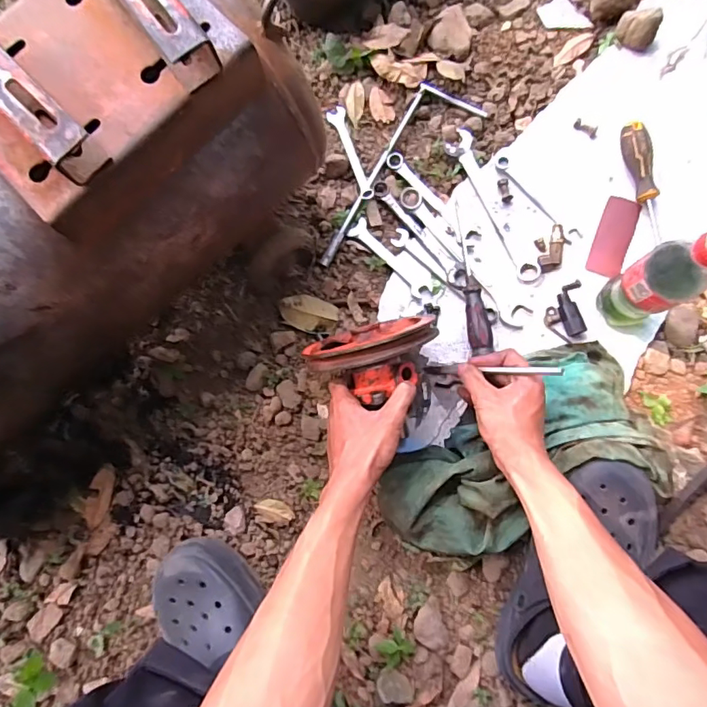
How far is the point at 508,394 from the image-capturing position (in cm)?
48.8

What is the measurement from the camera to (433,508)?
535mm

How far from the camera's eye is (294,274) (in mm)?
641

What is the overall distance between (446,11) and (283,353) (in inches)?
20.33

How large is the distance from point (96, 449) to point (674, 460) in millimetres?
688

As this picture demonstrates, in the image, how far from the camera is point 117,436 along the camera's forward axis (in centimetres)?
63.2

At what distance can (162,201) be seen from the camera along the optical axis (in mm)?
427

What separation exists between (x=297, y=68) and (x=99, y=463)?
512 millimetres

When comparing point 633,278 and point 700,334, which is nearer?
point 633,278

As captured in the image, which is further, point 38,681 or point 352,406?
point 38,681

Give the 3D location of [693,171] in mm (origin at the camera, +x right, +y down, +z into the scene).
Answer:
(416, -223, 614)

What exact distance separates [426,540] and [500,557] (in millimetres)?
107

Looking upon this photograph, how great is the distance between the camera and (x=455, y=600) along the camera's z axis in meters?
0.578

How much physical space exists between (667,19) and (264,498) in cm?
79.6

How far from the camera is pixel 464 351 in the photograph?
0.608m

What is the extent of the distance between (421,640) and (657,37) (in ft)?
2.627

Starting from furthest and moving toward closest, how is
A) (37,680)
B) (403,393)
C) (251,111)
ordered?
(37,680), (403,393), (251,111)

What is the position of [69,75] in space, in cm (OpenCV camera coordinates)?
(-22.1, -21.7, 39.3)

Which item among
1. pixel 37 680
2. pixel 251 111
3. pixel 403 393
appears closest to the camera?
pixel 251 111

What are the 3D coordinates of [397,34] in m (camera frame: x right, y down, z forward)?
(0.059, -0.426, 0.673)

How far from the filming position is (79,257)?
1.386ft

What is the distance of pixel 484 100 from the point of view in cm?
67.6
